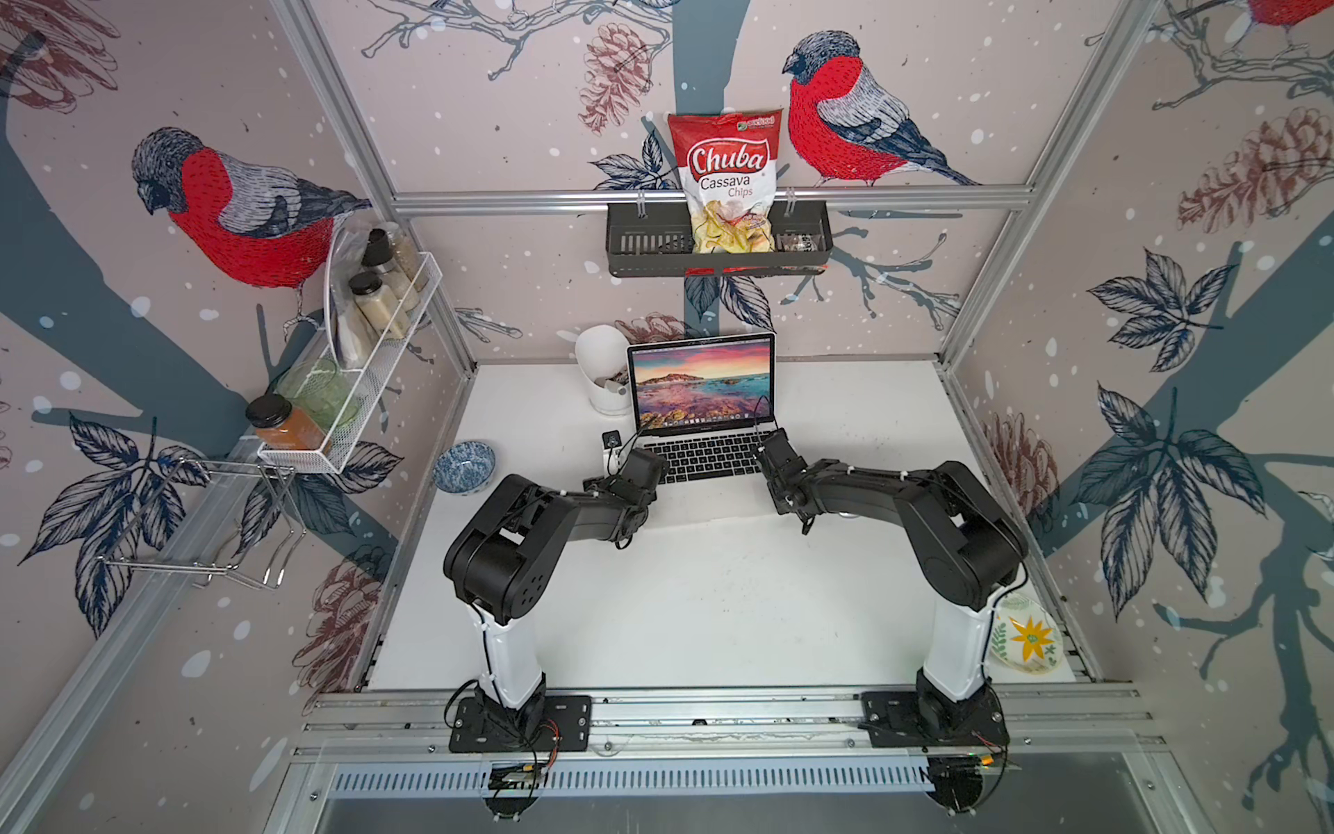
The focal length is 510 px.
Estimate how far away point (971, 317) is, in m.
1.161
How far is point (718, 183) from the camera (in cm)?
83.6
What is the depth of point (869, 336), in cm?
125.3
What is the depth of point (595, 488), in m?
0.905
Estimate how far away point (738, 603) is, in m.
0.868
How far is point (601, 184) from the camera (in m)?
0.964
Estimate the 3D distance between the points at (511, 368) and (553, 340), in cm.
12.5
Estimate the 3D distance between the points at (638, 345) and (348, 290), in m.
0.486
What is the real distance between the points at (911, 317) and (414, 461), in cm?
119.4
